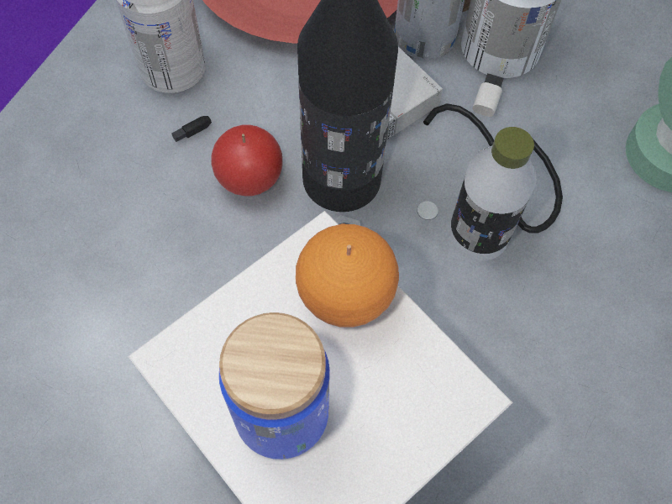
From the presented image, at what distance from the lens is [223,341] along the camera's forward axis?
0.514 meters

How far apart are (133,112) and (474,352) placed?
409mm

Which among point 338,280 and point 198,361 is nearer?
point 338,280

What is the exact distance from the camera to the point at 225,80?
792 millimetres

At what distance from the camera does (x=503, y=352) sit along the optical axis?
665 mm

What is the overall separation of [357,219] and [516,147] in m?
0.188

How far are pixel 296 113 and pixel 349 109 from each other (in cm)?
20.0

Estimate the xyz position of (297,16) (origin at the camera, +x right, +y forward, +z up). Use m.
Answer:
(-0.041, 0.827, 0.254)

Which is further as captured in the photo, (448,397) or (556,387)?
(556,387)

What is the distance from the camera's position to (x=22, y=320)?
0.670 m

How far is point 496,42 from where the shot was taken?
2.462ft

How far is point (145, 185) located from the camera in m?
0.734

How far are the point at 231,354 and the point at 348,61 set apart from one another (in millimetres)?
248

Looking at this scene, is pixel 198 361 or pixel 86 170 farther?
pixel 86 170

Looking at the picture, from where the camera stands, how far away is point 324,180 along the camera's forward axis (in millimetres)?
681

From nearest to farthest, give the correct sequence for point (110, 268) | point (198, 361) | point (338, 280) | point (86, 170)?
1. point (338, 280)
2. point (198, 361)
3. point (110, 268)
4. point (86, 170)

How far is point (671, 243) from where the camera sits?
0.716 meters

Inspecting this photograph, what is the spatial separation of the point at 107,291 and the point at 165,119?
19.2cm

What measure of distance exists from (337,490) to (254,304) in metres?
0.136

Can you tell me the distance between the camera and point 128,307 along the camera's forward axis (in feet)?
2.223

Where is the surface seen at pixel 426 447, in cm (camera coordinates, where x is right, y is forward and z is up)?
(5.7, 48.4, -12.3)

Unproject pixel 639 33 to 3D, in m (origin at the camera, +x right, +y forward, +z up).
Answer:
(0.329, 0.831, 0.237)

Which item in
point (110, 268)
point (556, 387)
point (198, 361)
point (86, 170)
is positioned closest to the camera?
point (198, 361)
